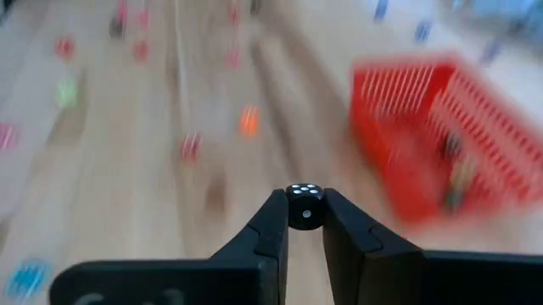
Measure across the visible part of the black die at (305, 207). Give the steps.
Actual size: about 1.7 cm
Endpoints: (304, 183), (307, 229)
Size in the image = sqrt((307 - 304)^2 + (229 - 183)^2) = 46 px
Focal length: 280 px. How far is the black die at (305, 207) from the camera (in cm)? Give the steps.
Distance from the camera = focal length * actual size / size in the image = 280 * 1.7 / 46 = 10.3 cm
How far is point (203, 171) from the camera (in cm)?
24.3
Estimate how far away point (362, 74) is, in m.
0.247
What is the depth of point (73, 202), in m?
0.220
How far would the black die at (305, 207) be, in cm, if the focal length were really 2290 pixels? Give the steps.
Distance from the camera = focal length * actual size / size in the image = 2290 * 1.7 / 46 = 84.6 cm
